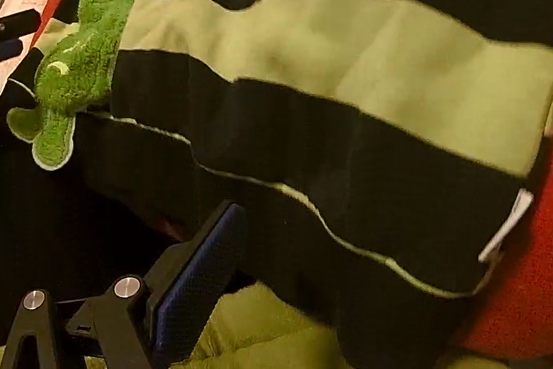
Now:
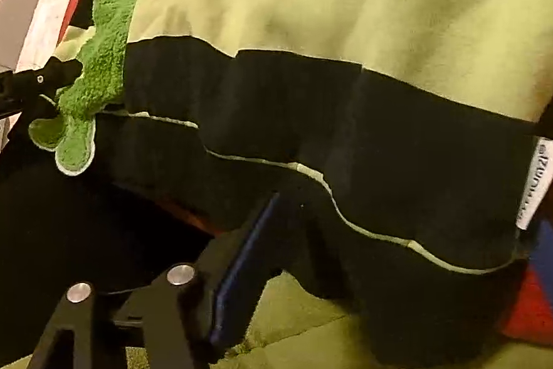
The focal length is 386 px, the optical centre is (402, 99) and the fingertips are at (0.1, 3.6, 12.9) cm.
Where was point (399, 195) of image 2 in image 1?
[388, 223]
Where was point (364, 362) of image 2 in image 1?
[332, 368]
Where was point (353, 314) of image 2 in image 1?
[324, 324]
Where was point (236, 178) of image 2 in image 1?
[219, 193]
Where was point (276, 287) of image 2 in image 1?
[247, 296]
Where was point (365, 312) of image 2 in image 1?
[338, 322]
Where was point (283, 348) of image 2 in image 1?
[253, 353]
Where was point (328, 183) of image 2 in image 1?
[315, 205]
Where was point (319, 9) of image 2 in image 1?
[319, 52]
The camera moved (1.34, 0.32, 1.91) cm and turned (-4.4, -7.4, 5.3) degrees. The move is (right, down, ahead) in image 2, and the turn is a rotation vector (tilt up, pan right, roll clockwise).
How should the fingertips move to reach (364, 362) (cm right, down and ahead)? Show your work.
Match in image 1: (332, 368)
Lens distortion: large, but it has little effect on this depth
With the camera's turn undone = (332, 368) rotated by (4.4, 7.4, -5.3) degrees = (407, 326)
Disparity in x = 407 - 364 = 43 px
Pixels from centre = 407 - 402 = 5 px
Depth = (focal length * move right - pixels from centre * move ahead) / disparity = (386 * 1.34 - 5 * 1.91) / 43 = (517.24 - 9.55) / 43 = 507.69 / 43 = 11.8 cm
Right of the camera: about -1.4 cm
Down from the camera: about 9.7 cm
From the fingertips = (right, down, depth) - fingertips = (-1.4, 9.7, 11.8) - (0.1, 3.6, 12.9) = (-1.5, 6.1, -1.1) cm
Between the fingers? no
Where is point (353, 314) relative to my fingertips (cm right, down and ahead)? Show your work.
Match in image 1: (324, 324)
Lens distortion: too large to triangulate
Estimated depth: about 13.5 cm
Right of the camera: about -1.9 cm
Down from the camera: about 8.5 cm
From the fingertips = (right, down, depth) - fingertips = (-1.9, 8.5, 13.5) - (0.1, 3.6, 12.9) = (-2.0, 4.9, 0.6) cm
Between the fingers? no
